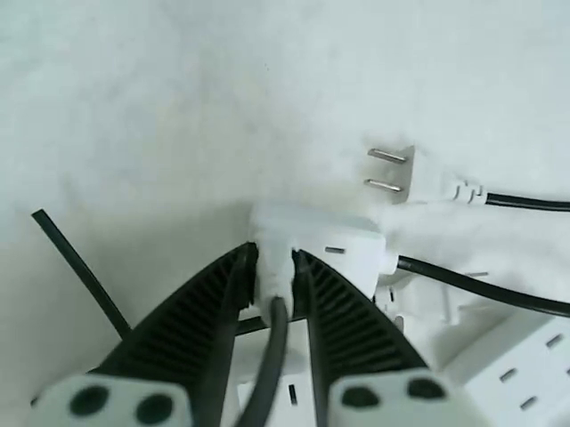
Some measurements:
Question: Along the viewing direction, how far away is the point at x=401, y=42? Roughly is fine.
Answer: 7 in

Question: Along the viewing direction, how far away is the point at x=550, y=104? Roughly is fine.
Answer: 7 in

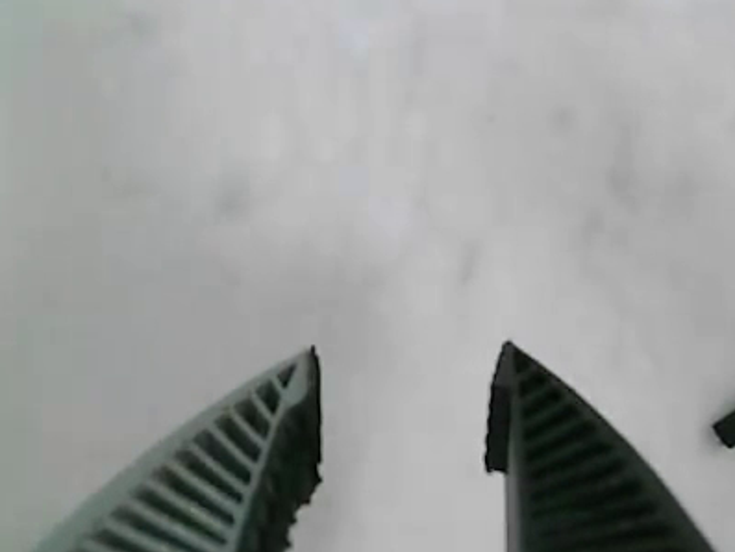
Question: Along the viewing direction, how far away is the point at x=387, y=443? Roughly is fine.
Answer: 6 in

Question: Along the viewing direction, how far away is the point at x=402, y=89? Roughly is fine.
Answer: 6 in

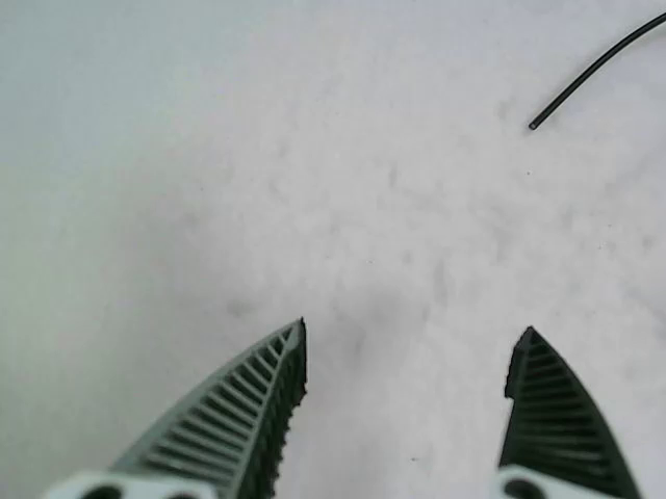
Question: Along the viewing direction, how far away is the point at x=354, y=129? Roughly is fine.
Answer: 7 in

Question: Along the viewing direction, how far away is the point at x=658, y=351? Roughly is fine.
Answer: 6 in

